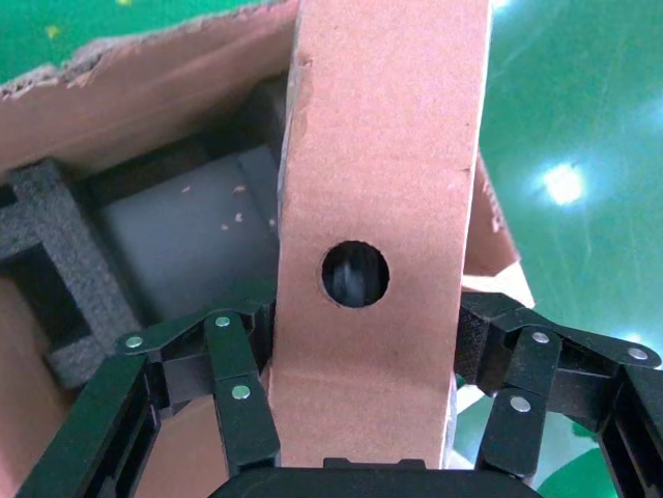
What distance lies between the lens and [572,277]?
68.1 centimetres

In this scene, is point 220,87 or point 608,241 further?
point 608,241

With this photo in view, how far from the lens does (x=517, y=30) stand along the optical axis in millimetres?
611

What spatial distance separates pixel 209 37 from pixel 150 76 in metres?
0.053

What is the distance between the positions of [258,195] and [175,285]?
13.3 centimetres

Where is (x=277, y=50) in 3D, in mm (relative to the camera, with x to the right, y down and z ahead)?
(-48, -175, 399)

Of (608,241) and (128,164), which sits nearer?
(128,164)

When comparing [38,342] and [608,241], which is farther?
[608,241]

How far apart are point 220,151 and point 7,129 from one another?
9.14 inches

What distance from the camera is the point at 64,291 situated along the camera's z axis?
481mm

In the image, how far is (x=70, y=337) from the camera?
0.461 meters

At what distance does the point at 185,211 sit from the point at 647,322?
28.94 inches

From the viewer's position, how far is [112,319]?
16.93 inches

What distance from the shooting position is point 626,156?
2.259 feet

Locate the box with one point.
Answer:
[381,157]

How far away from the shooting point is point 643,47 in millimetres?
678

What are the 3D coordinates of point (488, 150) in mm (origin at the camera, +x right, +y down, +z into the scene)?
(213, -133, 618)

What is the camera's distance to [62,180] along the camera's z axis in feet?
1.341
